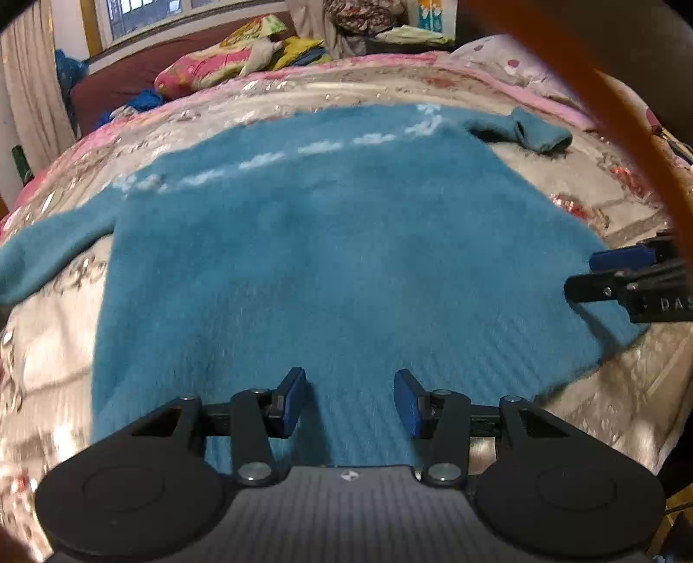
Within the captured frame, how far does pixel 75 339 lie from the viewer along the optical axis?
20.6 centimetres

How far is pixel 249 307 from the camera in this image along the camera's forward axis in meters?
0.202

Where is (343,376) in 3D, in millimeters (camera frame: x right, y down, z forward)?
(-4, 42, 172)

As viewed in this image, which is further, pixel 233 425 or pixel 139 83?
pixel 139 83

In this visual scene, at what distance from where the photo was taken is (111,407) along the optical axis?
14.3 centimetres

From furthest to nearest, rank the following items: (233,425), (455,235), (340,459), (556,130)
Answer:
(556,130)
(455,235)
(340,459)
(233,425)

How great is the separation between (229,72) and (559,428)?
1.930m

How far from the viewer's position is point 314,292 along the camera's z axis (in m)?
0.211

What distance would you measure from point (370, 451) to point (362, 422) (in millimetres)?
17

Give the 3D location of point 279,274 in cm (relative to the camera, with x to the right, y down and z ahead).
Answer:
(-4.9, -1.7, 22.0)

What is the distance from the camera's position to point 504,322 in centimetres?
19.2

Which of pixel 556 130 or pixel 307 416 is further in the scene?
pixel 556 130

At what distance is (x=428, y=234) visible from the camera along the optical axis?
249mm

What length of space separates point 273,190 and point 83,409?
262 mm

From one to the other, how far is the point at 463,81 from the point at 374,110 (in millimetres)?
567

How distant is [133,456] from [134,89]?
8.334ft

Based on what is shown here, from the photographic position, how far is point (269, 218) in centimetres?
26.7

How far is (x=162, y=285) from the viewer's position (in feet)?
0.700

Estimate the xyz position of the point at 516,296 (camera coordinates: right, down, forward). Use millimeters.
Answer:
(117, -2, 205)

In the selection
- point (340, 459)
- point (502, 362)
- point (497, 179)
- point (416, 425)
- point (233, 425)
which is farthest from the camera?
point (497, 179)

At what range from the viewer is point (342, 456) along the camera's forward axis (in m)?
0.141

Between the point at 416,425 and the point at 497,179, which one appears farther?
the point at 497,179

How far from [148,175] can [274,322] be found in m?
0.337
